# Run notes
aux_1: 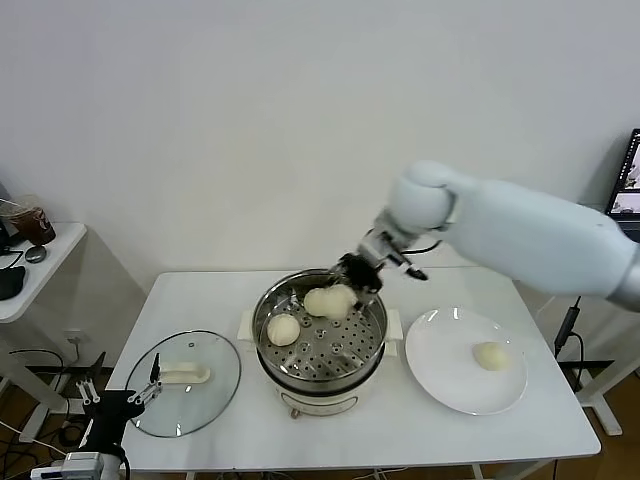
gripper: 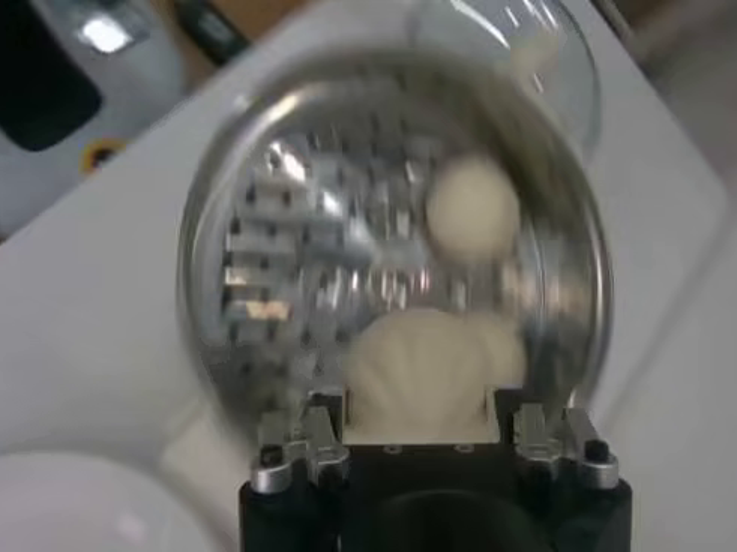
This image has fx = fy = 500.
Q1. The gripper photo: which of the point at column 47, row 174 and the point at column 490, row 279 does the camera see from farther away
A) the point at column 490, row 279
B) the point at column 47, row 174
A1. B

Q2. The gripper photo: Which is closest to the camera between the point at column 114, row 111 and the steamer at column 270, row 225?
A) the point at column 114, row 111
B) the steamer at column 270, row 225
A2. B

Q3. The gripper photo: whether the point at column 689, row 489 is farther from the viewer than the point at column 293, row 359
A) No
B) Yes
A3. B

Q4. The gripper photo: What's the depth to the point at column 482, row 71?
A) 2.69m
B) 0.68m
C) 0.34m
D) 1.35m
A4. C

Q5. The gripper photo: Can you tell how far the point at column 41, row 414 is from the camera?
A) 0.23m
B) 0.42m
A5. B

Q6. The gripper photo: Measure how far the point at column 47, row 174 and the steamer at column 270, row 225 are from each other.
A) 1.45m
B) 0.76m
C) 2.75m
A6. B

